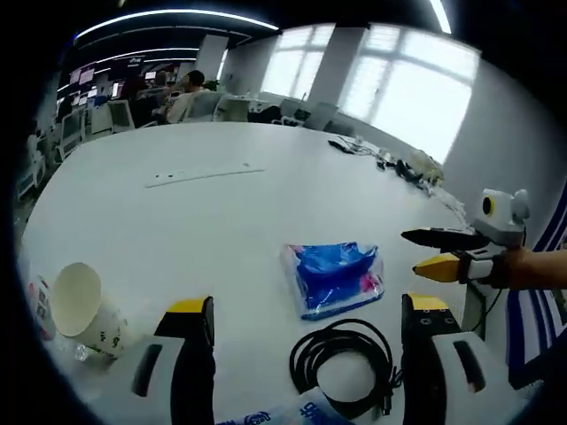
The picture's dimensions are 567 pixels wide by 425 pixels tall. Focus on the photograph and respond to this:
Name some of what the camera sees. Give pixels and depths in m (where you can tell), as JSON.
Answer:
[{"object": "white table", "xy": [221, 221], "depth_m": 0.276}, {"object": "blue plastic packet", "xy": [337, 276], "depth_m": 0.231}, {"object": "coiled black cable", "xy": [343, 363]}, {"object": "paper cup", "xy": [84, 310]}, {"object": "thin white strip", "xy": [204, 174], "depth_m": 0.371}]

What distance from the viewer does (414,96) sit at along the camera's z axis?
165.5cm

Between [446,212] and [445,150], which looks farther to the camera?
[445,150]

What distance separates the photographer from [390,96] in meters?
1.869

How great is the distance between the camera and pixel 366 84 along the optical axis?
2017 mm

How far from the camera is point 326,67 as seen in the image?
90.75 inches

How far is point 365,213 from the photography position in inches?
17.11

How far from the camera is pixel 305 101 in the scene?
278.7 centimetres

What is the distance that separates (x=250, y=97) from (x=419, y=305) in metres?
3.627

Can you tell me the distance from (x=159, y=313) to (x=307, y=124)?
7.384 ft

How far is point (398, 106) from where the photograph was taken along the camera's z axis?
184.4cm

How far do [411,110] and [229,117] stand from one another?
284.5cm

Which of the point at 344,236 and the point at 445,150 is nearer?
the point at 344,236

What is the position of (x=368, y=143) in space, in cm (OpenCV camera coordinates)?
(62.5, -70.6, 159.5)

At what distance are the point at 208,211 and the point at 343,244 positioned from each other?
0.756 feet

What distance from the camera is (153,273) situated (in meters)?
0.167

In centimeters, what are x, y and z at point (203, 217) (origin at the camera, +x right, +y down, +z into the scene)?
(-15.7, -0.2, 27.0)

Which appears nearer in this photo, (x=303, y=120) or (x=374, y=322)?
(x=374, y=322)
